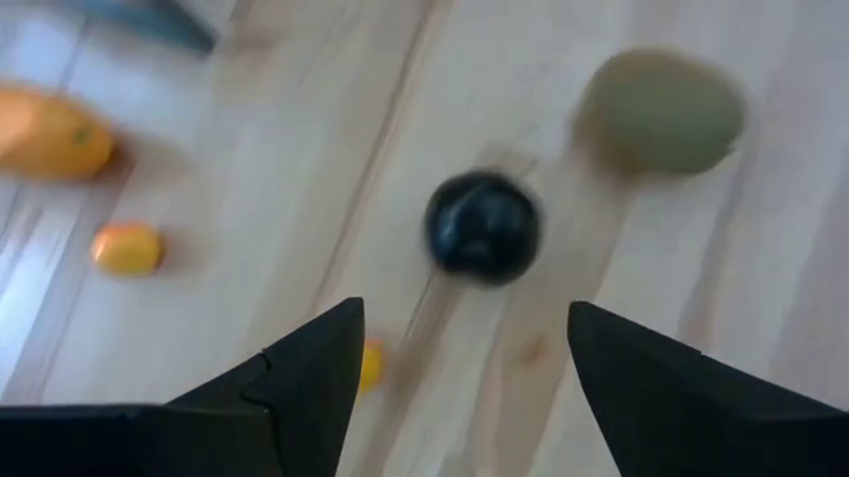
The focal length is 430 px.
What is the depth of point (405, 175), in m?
0.244
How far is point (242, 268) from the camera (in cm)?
25.1
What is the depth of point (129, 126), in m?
0.265
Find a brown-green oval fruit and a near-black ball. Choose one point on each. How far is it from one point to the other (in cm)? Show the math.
Brown-green oval fruit: at (663, 111), depth ≈ 18.6 cm
Near-black ball: at (484, 225), depth ≈ 19.2 cm
Gap across the image ≈ 9.2 cm
Depth gap = 19.2 - 18.6 = 0.6 cm
Distance = √(gap across the image² + depth gap²) = √(9.2² + 0.6²) = 9.2 cm
